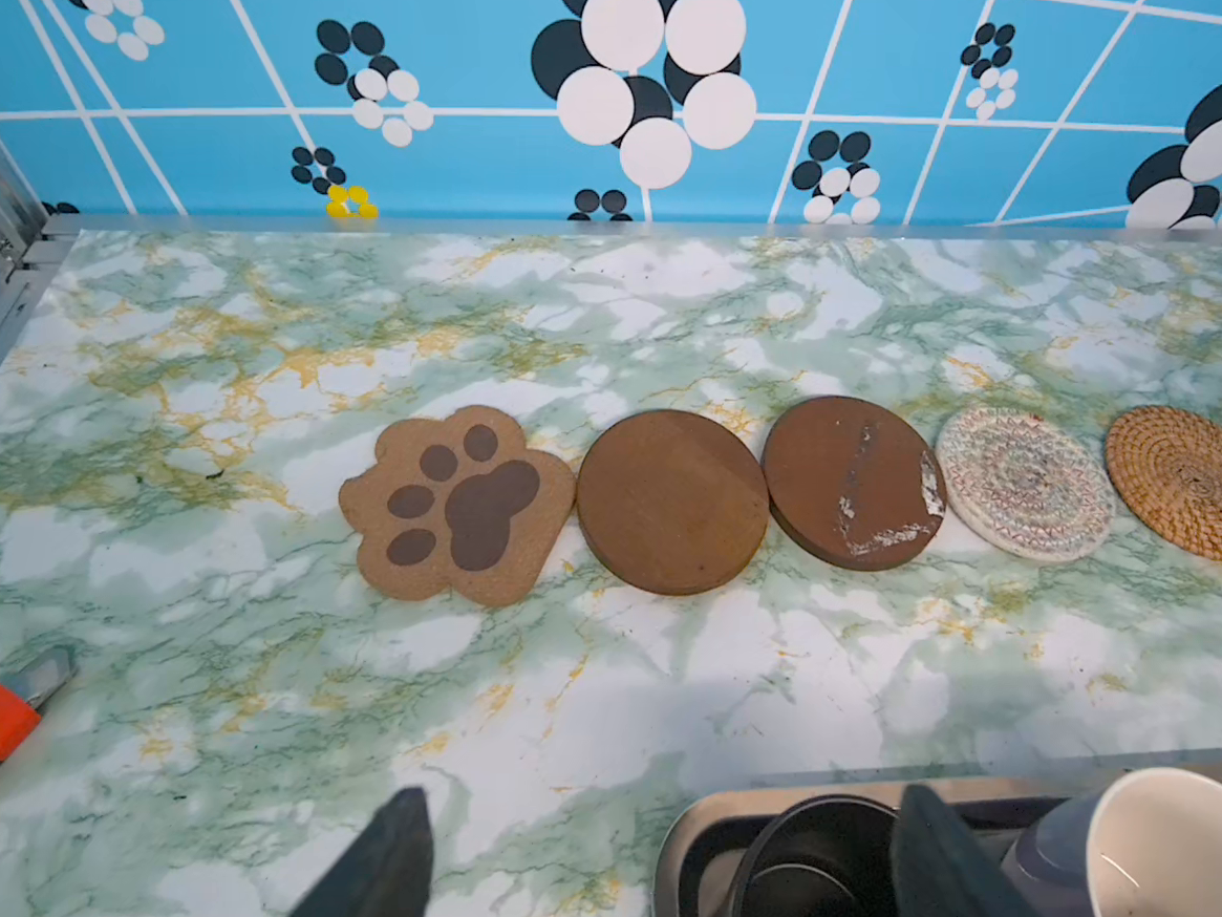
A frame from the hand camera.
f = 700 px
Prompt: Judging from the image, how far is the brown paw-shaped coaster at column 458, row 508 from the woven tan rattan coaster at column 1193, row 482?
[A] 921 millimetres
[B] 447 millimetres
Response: B

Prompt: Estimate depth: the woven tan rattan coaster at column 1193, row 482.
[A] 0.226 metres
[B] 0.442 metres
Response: B

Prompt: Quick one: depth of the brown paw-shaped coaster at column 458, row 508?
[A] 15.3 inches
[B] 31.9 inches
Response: A

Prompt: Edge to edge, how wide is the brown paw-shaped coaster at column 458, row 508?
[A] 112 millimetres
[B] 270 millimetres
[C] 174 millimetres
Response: A

